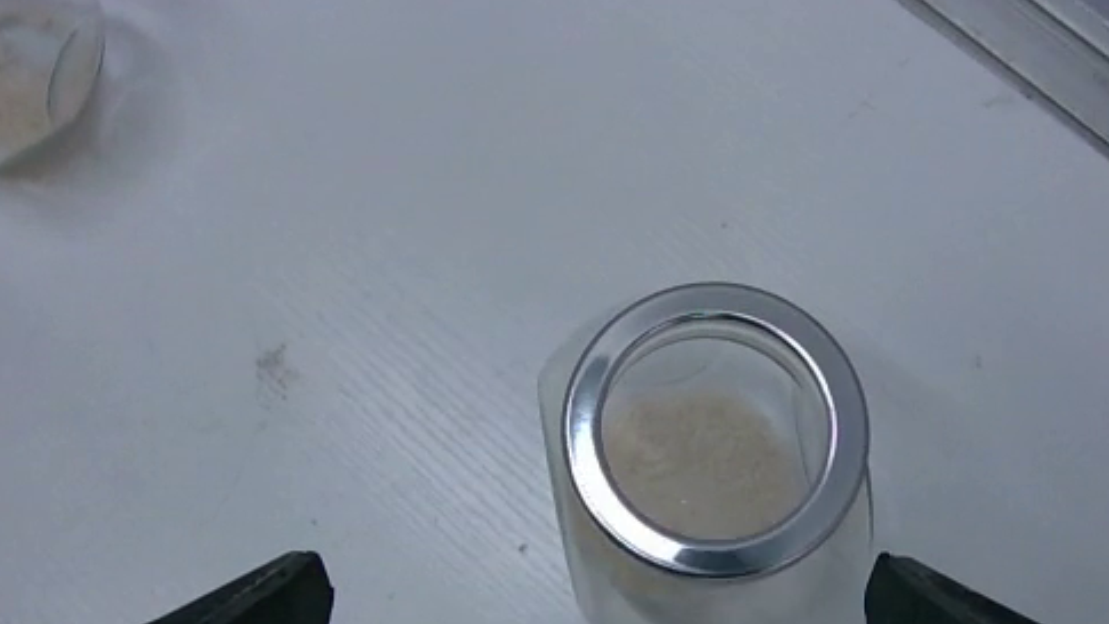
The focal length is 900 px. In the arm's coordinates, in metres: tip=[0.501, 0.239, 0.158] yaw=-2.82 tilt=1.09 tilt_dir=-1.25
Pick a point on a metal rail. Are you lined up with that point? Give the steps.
Metal rail: pixel (1057, 60)
Spot straight below the gripper: (600, 613)
Offset right in the image ≈ 0.173 m
Offset up in the image ≈ 0.207 m
Image right, in the arm's axes = (cos(yaw), sin(yaw)) = (cos(-2.82), sin(-2.82)) = (-0.949, -0.316)
Image up, in the arm's axes = (-sin(yaw), cos(yaw)) = (0.316, -0.949)
Move = offset right × image right + offset up × image up = 0.173 × (-0.949, -0.316) + 0.207 × (0.316, -0.949) = (-0.099, -0.251) m
Target = tip + move = (0.501, 0.239) + (-0.099, -0.251) = (0.402, -0.012) m
Length of the move = √((-0.099)² + (-0.251)²) = 0.270 m
Lined up (within 0.02 m)? 0.270 ≥ 0.02, so no
